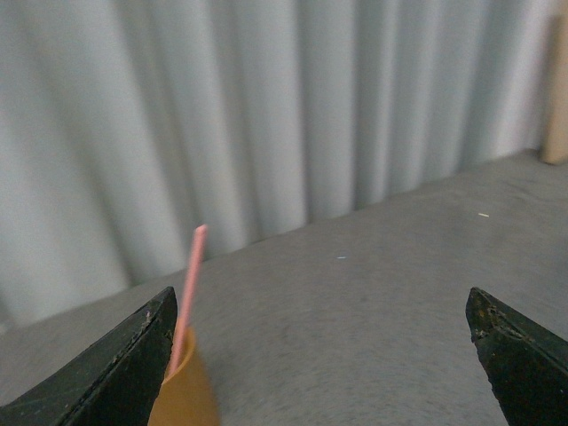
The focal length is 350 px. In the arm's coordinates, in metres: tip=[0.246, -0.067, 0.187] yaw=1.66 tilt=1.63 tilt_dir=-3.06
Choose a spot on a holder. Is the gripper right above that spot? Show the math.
Holder: at (185, 392)
Going straight down, the gripper lands: below the image
Gap right in the image ≈ -0.115 m
Gap up in the image ≈ 0.122 m
Image right, in the arm's axes = (cos(yaw), sin(yaw)) = (cos(1.66), sin(1.66)) = (-0.089, 0.996)
Image up, in the arm's axes = (-sin(yaw), cos(yaw)) = (-0.996, -0.089)
Move = gap right × image right + gap up × image up = -0.115 × (-0.089, 0.996) + 0.122 × (-0.996, -0.089) = (-0.111, -0.125) m
Target = tip + move = (0.246, -0.067) + (-0.111, -0.125) = (0.135, -0.192) m
Distance to move = √((-0.111)² + (-0.125)²) = 0.167 m
Lined up (within 0.02 m)? 0.167 ≥ 0.02, so no
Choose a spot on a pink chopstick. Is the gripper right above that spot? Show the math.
Pink chopstick: at (188, 294)
Going straight down, the gripper lands: below the image
Gap right in the image ≈ -0.103 m
Gap up in the image ≈ 0.160 m
Image right, in the arm's axes = (cos(yaw), sin(yaw)) = (cos(1.66), sin(1.66)) = (-0.089, 0.996)
Image up, in the arm's axes = (-sin(yaw), cos(yaw)) = (-0.996, -0.089)
Move = gap right × image right + gap up × image up = -0.103 × (-0.089, 0.996) + 0.160 × (-0.996, -0.089) = (-0.150, -0.117) m
Target = tip + move = (0.246, -0.067) + (-0.150, -0.117) = (0.096, -0.184) m
Distance to move = √((-0.150)² + (-0.117)²) = 0.190 m
Lined up (within 0.02 m)? 0.190 ≥ 0.02, so no
